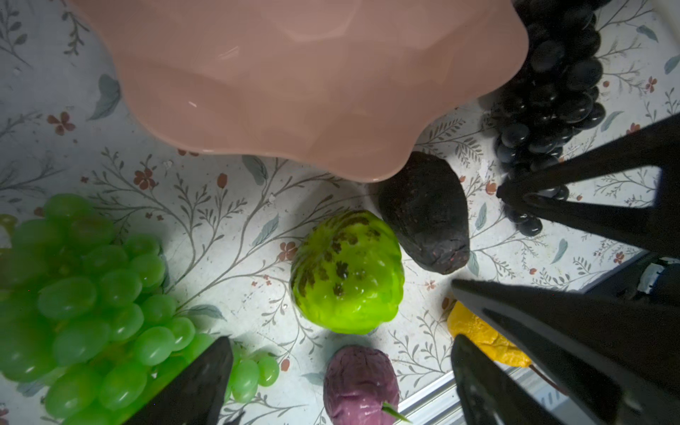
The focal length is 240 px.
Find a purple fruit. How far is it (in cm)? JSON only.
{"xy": [361, 387], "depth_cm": 16.5}
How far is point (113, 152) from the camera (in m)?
0.149
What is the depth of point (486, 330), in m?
0.189
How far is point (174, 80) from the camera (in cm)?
10.6
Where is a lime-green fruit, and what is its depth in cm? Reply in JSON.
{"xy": [348, 272], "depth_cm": 12.5}
